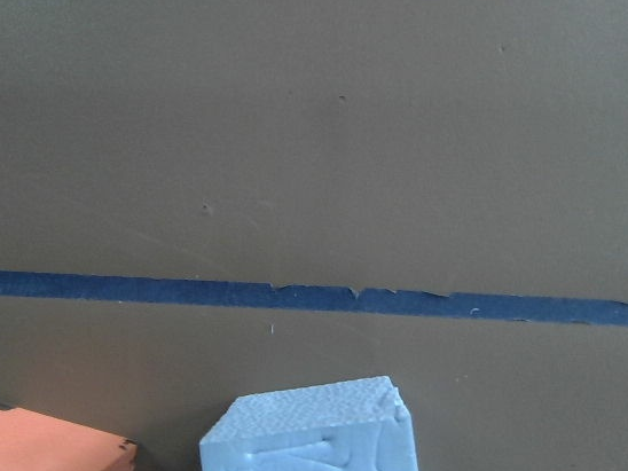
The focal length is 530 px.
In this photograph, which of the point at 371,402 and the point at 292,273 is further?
the point at 292,273

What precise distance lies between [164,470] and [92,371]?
0.153 feet

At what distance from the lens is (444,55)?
0.21 meters

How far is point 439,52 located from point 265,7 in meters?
0.07

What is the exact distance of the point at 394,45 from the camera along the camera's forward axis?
8.41 inches

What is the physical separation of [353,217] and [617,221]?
0.10 meters

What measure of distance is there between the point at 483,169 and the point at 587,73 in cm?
5.8

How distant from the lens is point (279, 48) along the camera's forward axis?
21.6 centimetres

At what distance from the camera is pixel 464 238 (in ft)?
0.68

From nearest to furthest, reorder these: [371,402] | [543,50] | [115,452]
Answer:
1. [371,402]
2. [115,452]
3. [543,50]

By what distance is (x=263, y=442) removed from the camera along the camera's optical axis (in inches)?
5.84

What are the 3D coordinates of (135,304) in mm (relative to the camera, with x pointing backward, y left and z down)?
(-211, 69, 27)

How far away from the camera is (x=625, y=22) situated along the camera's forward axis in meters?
0.21

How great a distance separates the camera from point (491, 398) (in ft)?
0.66

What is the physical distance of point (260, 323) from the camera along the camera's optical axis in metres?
0.21

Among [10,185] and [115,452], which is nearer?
[115,452]

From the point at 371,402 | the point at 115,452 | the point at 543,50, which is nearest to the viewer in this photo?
the point at 371,402

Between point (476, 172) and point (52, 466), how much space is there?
0.587 ft

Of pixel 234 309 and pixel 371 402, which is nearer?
pixel 371 402

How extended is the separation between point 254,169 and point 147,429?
0.11 metres

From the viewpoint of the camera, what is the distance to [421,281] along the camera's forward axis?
0.21 meters

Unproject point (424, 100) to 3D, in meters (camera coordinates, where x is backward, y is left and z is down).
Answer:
(-0.211, -0.044, -0.054)

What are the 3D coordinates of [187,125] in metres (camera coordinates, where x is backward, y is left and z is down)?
(-0.215, 0.051, -0.044)
